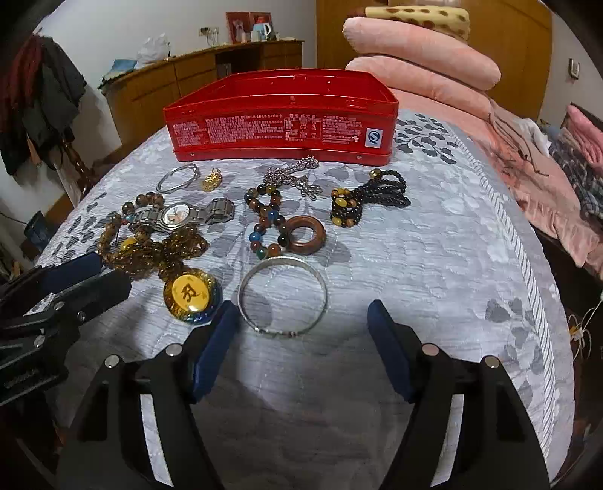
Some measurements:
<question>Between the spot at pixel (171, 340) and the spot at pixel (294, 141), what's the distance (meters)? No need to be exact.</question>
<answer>0.19 m.</answer>
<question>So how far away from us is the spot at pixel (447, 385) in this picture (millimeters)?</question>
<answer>51 mm.</answer>
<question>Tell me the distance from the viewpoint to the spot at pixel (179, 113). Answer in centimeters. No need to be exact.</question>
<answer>19 cm.</answer>
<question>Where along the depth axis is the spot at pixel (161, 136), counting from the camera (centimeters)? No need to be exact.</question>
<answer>30 cm.</answer>
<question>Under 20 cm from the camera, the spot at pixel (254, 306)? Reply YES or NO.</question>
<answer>YES.</answer>
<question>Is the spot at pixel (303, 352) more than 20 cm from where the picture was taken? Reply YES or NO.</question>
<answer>NO.</answer>
